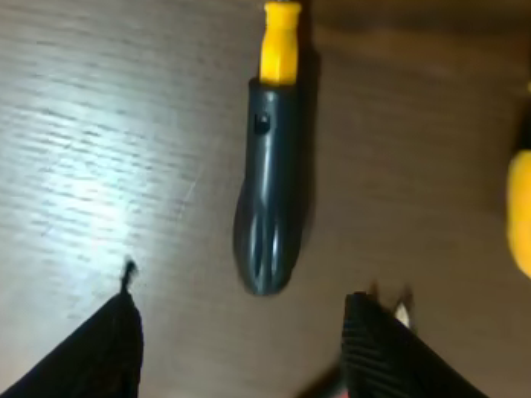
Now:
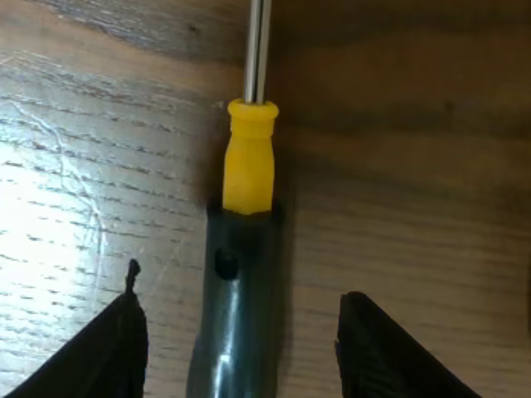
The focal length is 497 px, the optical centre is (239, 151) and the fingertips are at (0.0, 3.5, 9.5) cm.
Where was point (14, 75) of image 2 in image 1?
out of view
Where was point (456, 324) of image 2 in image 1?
[446, 185]
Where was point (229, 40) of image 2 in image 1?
out of view
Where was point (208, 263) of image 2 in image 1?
[249, 129]
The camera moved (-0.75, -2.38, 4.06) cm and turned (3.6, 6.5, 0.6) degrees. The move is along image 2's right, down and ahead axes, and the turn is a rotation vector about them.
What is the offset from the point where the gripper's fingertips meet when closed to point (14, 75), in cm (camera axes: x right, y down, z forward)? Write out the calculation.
Match in image 1: out of view, so can't triangulate
Estimated depth ≈ 10.9 cm
Right of the camera = (x − centre x) × depth ÷ focal length = (14 − 239) × 10.9 ÷ 497 = -4.9 cm
Down from the camera = (y − centre y) × depth ÷ focal length = (75 − 151) × 10.9 ÷ 497 = -1.7 cm
Offset = (right, down, depth) − fingertips = (-4.9, -1.7, 10.9) − (0.0, 3.5, 9.5) = (-4.9, -5.2, 1.4) cm
Between the fingers? no
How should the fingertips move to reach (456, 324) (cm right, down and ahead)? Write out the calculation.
Match in image 1: (446, 185)
Lens distortion: small
Corrected for the turn = (446, 185) rotated by (-3.6, -6.5, -0.6) degrees = (384, 213)
Parallax in y = 213 − 324 = -111 px
Pixels from centre = 213 − 151 = 62 px
Depth = (focal length × move down − pixels from centre × move ahead) ÷ parallax = (497 × (-2.38) − 62 × 4.06) ÷ (-111) = (-1182.86 − 251.72) ÷ (-111) = -1434.58 ÷ (-111) = 12.9 cm
Right of the camera = (x − centre x) × depth ÷ focal length = (456 − 239) × 12.9 ÷ 497 = 5.6 cm
Down from the camera = (y − centre y) × depth ÷ focal length = (324 − 151) × 12.9 ÷ 497 = 4.5 cm
Offset = (right, down, depth) − fingertips = (5.6, 4.5, 12.9) − (0.0, 3.5, 9.5) = (5.6, 1.0, 3.4) cm
Between the fingers? no
